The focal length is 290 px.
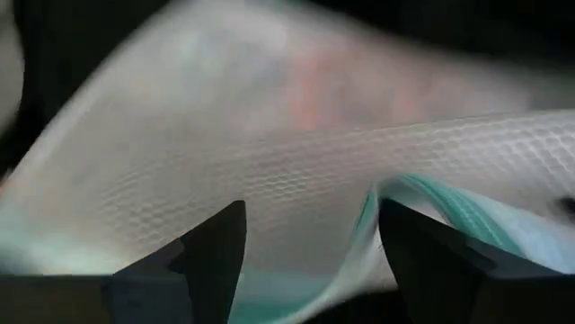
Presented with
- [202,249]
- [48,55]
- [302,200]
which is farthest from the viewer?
[48,55]

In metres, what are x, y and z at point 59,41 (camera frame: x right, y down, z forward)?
(-0.183, -0.097, 0.230)

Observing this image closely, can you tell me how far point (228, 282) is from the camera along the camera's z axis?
0.269 feet

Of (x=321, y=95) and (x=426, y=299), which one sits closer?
(x=426, y=299)

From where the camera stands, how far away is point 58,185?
192mm

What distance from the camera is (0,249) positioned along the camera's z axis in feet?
0.56

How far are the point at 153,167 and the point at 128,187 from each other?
0.068 ft

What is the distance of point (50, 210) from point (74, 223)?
0.74 inches

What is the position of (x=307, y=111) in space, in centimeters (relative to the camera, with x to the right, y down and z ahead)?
(1.3, -3.4, 18.9)

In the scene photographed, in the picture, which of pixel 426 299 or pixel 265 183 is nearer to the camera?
pixel 426 299

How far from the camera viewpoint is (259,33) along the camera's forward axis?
20.4 centimetres

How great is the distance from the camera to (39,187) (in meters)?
0.19

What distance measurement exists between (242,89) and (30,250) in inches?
6.44

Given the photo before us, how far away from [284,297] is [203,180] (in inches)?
3.37

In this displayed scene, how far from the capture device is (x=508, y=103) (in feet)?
0.59

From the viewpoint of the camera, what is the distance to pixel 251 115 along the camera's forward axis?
194 mm

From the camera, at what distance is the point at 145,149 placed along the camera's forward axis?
197mm

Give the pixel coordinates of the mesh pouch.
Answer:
[270,171]
